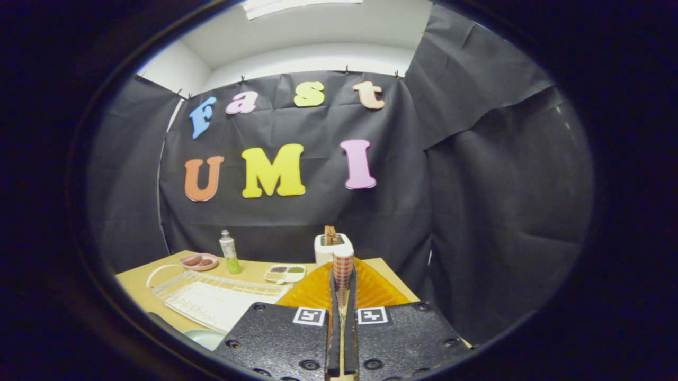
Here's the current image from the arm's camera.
<question>Along the viewing direction, how far away is point column 282, row 223 (cm)? No need to be exact.</question>
<answer>81 centimeters.</answer>
<question>Would point column 424, row 162 be more than 60 centimeters from the camera in this shot? Return a boolean.</question>
<answer>True</answer>
<question>How far away from the viewer does point column 303, row 258 sit (cm)? No need to be exact.</question>
<answer>80 centimeters.</answer>
<question>Tell me how far into the scene point column 257, row 87 sits, measured from the camera. (Unit: cm) No need to be exact.</question>
<answer>84 centimeters.</answer>
<question>At what distance from the camera does point column 277, row 121 appear (cm)? No need to be exact.</question>
<answer>86 centimeters.</answer>
<question>Quick one: depth of point column 326, row 126 (cm)? No need to be exact.</question>
<answer>91 centimeters.</answer>
<question>How far away does point column 338, row 167 sit from the point where this was shot (cm)? No need to be exact.</question>
<answer>88 centimeters.</answer>
